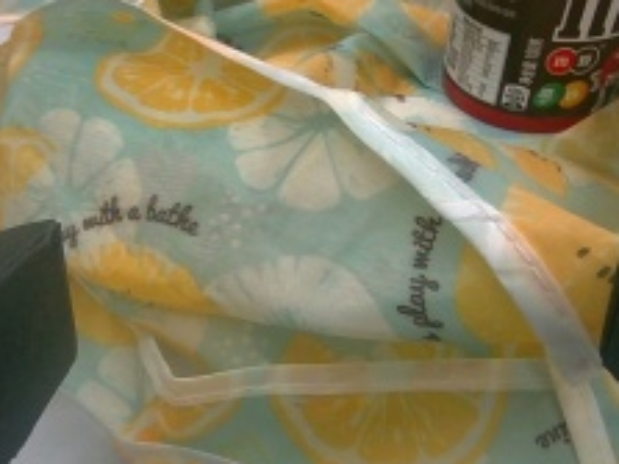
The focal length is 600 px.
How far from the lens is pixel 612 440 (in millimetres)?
107

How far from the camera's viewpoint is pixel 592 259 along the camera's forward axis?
79 mm

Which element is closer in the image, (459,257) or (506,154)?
(459,257)

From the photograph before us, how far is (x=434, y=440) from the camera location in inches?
4.39

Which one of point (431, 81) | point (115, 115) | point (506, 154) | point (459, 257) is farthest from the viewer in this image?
point (431, 81)

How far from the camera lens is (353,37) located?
0.223 metres

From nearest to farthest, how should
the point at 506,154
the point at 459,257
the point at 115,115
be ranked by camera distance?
the point at 459,257
the point at 115,115
the point at 506,154

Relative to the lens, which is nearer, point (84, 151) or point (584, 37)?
point (84, 151)

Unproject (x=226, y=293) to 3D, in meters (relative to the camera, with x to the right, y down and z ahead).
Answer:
(-0.014, 0.011, 0.103)

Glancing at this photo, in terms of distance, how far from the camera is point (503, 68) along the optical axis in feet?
0.633

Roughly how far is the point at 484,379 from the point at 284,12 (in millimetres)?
181

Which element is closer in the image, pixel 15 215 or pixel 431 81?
pixel 15 215

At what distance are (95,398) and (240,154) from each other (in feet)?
0.207

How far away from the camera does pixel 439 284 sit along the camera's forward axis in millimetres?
89

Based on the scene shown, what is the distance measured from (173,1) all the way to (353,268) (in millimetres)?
175

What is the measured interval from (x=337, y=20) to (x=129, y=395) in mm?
169

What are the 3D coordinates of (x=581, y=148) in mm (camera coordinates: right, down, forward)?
(85, -26, 191)

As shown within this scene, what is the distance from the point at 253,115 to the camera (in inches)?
4.22

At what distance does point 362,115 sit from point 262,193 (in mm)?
21

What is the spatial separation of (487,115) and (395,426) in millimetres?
127

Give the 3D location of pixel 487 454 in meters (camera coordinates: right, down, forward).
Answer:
(0.033, 0.041, 0.110)

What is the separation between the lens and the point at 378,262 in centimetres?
9.2

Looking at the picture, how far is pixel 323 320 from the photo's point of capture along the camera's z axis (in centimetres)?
9.6
